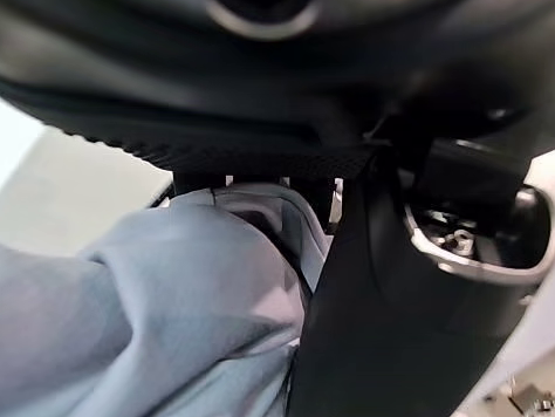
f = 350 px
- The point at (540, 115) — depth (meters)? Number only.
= 0.062
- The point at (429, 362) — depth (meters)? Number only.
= 0.071
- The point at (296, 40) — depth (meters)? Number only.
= 0.051
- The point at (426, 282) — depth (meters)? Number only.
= 0.063
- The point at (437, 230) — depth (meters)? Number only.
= 0.068
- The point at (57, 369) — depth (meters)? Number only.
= 0.086
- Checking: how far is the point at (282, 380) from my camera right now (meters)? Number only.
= 0.094
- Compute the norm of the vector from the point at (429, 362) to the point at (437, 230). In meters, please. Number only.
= 0.028
